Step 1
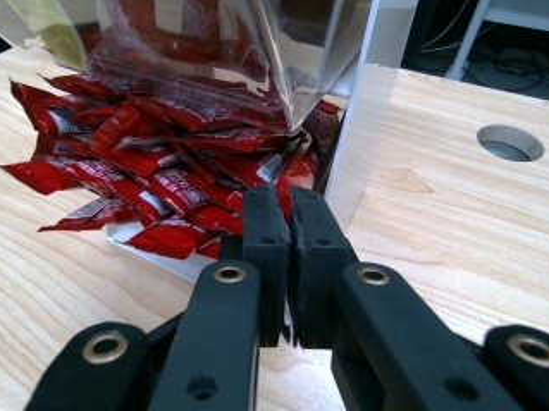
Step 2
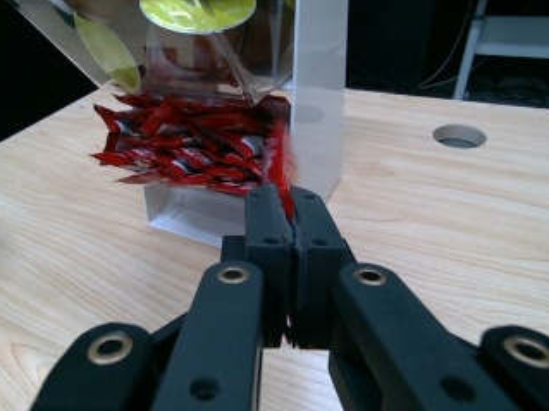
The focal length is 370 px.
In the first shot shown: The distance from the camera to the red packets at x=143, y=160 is 139 mm.
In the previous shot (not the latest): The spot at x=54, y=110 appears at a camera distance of 151 mm.
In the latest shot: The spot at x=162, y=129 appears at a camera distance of 226 mm.
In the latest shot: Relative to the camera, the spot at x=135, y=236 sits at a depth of 323 mm.
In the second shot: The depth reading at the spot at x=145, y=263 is 297 mm.
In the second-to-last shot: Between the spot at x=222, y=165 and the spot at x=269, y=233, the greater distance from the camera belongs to the spot at x=222, y=165.
